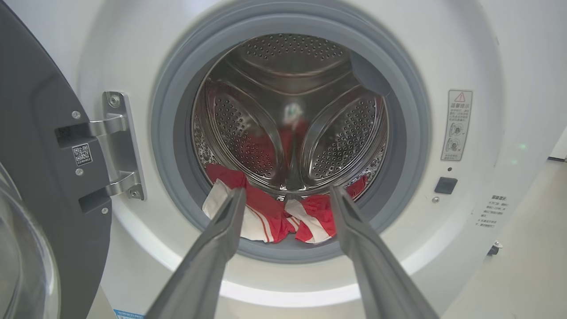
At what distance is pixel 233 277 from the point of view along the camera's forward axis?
1.143 feet

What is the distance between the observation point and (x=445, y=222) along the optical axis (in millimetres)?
273

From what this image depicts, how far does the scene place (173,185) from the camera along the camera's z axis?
0.282 metres

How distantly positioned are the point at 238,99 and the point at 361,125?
0.324 meters

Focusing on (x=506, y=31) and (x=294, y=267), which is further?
(x=294, y=267)

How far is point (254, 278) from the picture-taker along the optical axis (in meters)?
0.346

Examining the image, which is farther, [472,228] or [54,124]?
[472,228]

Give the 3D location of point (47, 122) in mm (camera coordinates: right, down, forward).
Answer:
(-209, -42, 180)

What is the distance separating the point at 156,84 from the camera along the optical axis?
0.743ft

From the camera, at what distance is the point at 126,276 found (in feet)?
1.146

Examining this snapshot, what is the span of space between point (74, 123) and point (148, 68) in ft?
0.294

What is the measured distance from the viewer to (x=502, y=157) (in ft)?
0.746

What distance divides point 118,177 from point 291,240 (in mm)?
249

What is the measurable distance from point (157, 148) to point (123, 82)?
0.077 m

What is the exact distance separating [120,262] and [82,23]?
32.8 cm

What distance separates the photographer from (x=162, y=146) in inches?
10.14

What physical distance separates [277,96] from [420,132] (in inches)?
14.35

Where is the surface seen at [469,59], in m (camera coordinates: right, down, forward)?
(0.177, -0.106, 0.199)

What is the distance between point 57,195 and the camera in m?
0.194

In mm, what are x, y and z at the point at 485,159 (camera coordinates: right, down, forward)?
(224, -11, 234)
